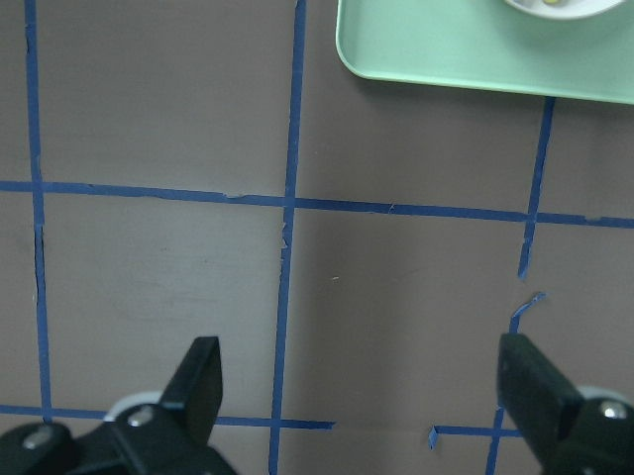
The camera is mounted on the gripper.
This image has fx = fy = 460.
<question>How far is the surface at (65,84) located from the surface at (198,55) in centimeters?</question>
<answer>12.3</answer>
<question>The surface at (586,346) is how far from the camera in centimeters?</question>
<answer>48.3</answer>
<question>Range to the surface at (65,84) in centimeters?</question>
<answer>41.7</answer>
<question>Depth to the surface at (299,79), please. In centimeters, please.</question>
<answer>42.3</answer>
